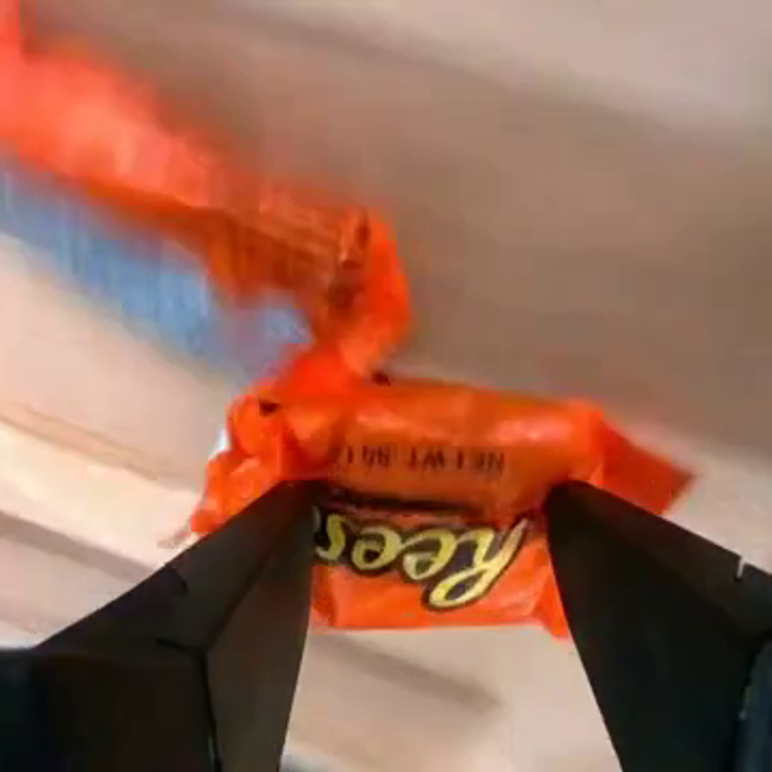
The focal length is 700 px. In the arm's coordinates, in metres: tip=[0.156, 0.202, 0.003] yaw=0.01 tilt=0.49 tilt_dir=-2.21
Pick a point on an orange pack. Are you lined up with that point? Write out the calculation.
Orange pack: pixel (440, 457)
Going straight down, the gripper lands at: (443, 504)
Error right in the picture ≈ -0.001 m
Error up in the picture ≈ 0.012 m
Picture right, in the arm's axes = (cos(yaw), sin(yaw)) = (cos(0.01), sin(0.01)) = (1.000, 0.010)
Picture up, in the arm's axes = (-sin(yaw), cos(yaw)) = (-0.010, 1.000)
Move = error right * picture right + error up * picture up = -0.001 * (1.000, 0.010) + 0.012 * (-0.010, 1.000) = (-0.001, 0.012) m
Goal = tip + move = (0.156, 0.202) + (-0.001, 0.012) = (0.155, 0.214) m
Distance to move = sqrt((-0.001)^2 + 0.012^2) = 0.012 m
Lined up (within 0.02 m)? 0.012 < 0.02, so yes
